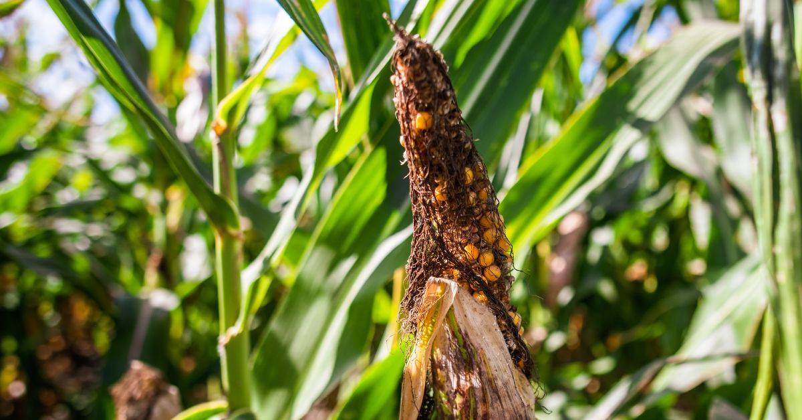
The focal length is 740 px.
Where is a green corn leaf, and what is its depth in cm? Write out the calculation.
Position in the image: (610, 129)
Edge pixels: (508, 227), (727, 23)
Size in the image = sqrt((727 - 508)^2 + (227 - 23)^2) = 299 px
Physical size ≈ 20.0 cm
Depth = focal length * physical size / size in the image = 740 * 20.0 / 299 = 49.5 cm
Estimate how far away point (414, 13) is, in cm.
46.5
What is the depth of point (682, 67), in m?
0.499
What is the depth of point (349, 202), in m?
0.463
